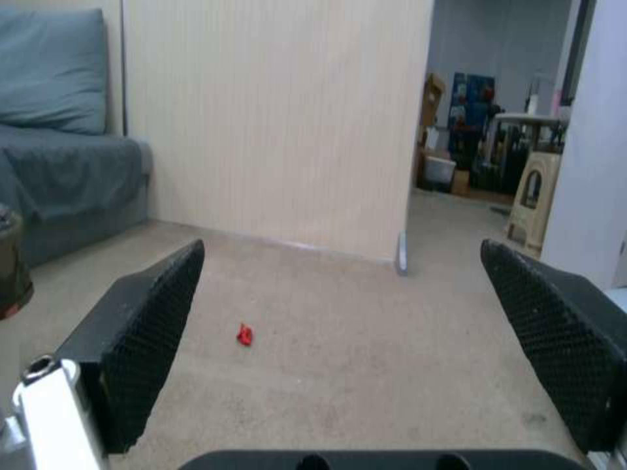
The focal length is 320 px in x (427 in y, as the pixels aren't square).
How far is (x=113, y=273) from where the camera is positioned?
1.047 metres

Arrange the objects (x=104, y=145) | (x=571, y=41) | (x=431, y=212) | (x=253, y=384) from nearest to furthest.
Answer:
(x=253, y=384) < (x=104, y=145) < (x=431, y=212) < (x=571, y=41)

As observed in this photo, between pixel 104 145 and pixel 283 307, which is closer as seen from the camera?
pixel 283 307

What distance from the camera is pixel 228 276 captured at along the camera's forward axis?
1120 millimetres

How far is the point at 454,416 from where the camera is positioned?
0.635 meters

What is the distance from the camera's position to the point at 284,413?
59.6 cm

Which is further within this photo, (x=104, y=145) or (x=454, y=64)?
(x=454, y=64)

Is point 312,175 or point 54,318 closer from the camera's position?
point 54,318

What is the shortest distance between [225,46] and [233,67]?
73mm

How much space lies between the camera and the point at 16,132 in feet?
3.452

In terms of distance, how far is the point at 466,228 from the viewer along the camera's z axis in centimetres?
233.8

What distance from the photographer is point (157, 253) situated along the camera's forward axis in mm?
1246

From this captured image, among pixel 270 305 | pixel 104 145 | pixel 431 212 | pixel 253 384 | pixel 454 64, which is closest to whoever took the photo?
pixel 253 384

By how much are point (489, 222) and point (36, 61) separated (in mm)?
3014

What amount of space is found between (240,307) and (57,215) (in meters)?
0.638

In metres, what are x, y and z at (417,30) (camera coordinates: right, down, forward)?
(0.421, -0.618, 1.259)

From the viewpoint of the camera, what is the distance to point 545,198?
192.8cm

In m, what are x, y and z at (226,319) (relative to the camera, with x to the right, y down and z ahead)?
(-0.234, 0.172, 0.866)

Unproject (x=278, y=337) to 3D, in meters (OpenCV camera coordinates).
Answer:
(-0.088, 0.197, 0.817)

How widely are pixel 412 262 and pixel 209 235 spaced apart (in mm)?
956

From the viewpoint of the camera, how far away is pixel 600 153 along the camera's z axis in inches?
58.10

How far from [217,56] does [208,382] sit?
1.137 meters

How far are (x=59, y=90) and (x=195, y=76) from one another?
54.2 cm
